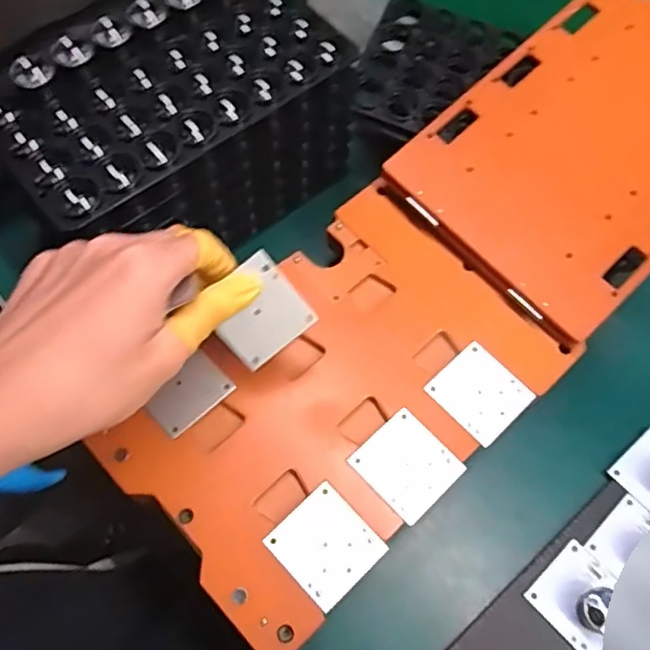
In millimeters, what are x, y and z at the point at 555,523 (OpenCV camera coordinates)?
(132, 114, 345)

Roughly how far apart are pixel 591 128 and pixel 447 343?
170 millimetres

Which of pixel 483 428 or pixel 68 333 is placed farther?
pixel 483 428

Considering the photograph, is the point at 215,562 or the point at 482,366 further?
the point at 482,366

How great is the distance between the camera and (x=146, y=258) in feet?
0.885

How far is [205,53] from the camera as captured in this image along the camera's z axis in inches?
13.90

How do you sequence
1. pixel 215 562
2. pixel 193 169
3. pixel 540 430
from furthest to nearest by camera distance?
pixel 540 430
pixel 193 169
pixel 215 562

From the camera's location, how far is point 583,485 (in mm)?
355

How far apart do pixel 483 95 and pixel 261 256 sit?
0.646 feet

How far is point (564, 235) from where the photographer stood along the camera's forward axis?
369 millimetres

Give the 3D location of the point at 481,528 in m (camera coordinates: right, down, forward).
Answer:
(0.090, 0.118, 0.348)

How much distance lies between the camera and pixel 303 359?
1.165ft

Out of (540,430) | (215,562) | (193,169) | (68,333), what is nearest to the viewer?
(68,333)

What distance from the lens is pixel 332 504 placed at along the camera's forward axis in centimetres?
31.7

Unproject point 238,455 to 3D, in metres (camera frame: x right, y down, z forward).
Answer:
(-0.046, 0.070, 0.330)

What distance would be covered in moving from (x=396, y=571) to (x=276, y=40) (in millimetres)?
311

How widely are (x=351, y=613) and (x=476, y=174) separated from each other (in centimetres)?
26.9

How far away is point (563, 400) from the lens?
379 millimetres

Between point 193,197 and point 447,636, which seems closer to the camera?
point 447,636

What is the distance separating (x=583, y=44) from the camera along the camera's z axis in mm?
411

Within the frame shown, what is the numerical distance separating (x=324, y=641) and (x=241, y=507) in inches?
3.34

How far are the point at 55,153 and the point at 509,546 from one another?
0.324m

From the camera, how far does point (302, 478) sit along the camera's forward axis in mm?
324
